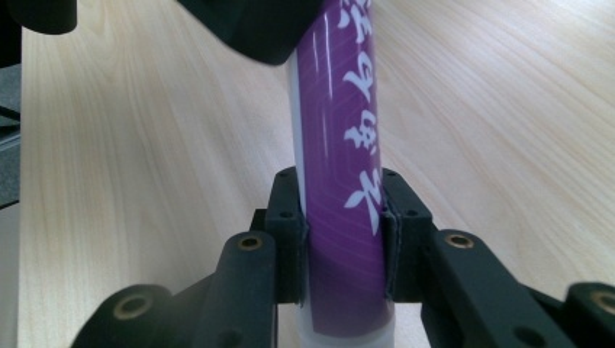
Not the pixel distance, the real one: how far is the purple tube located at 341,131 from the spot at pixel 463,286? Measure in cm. 4.1 cm.
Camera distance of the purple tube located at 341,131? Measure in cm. 7.5 cm.
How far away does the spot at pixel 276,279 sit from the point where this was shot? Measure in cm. 6.5 cm.
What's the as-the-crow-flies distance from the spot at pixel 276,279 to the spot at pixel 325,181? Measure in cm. 2.6 cm.
